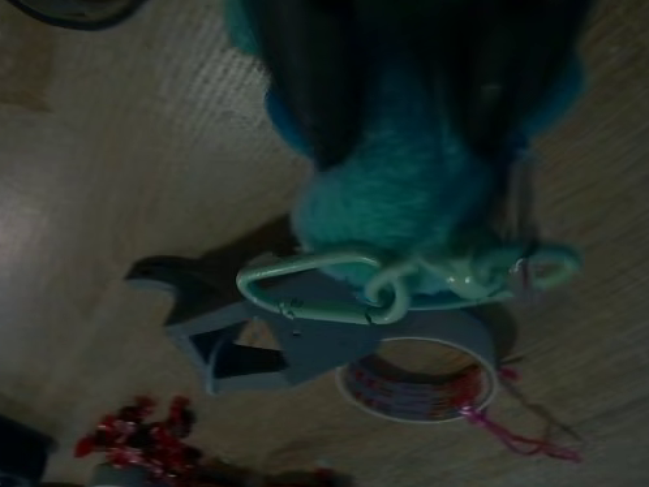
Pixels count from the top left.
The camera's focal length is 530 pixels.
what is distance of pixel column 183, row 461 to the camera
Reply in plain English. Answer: The depth is 50.1 centimeters.
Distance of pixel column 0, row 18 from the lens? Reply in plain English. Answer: Maybe 19.9 centimeters.
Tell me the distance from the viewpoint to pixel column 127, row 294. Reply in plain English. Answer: Roughly 32.8 centimeters from the viewpoint.
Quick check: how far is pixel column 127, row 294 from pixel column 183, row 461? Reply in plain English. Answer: ~24.3 centimeters
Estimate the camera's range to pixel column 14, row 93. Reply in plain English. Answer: Roughly 22.4 centimeters from the viewpoint.
